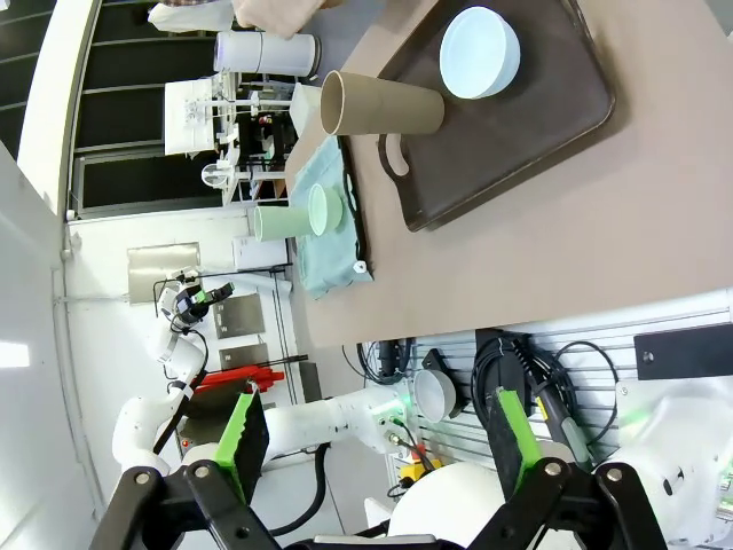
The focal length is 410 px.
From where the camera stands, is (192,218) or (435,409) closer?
(435,409)

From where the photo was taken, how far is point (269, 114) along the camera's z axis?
313.6 cm

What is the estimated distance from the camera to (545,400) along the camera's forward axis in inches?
22.84

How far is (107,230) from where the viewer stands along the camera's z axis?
376.3cm

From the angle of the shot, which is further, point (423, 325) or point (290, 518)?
point (290, 518)

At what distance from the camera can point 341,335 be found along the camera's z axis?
3.314ft

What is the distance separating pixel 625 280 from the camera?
348 millimetres

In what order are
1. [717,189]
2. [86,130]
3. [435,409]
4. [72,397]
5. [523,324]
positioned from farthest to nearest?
[86,130]
[72,397]
[435,409]
[523,324]
[717,189]

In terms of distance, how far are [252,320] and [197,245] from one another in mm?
1021

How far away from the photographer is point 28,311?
2.485 m

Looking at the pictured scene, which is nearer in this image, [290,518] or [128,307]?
[128,307]

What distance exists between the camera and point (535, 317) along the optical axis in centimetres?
46.4

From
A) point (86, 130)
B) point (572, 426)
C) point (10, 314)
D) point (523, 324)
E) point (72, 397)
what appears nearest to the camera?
point (572, 426)

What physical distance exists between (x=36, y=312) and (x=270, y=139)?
2.441 meters

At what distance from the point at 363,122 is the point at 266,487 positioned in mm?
4494

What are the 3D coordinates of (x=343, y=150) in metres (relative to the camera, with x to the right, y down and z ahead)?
(-0.052, -0.275, 0.830)

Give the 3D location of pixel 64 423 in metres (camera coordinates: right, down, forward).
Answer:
(-2.746, 1.259, 2.907)

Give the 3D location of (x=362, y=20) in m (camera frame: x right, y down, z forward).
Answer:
(-0.038, -1.712, 2.331)

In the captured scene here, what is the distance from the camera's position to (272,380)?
4.222m

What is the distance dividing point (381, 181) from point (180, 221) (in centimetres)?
402.1

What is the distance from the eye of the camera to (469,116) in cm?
50.9

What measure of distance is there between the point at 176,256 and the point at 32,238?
5.442 ft

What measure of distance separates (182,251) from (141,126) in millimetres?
1561
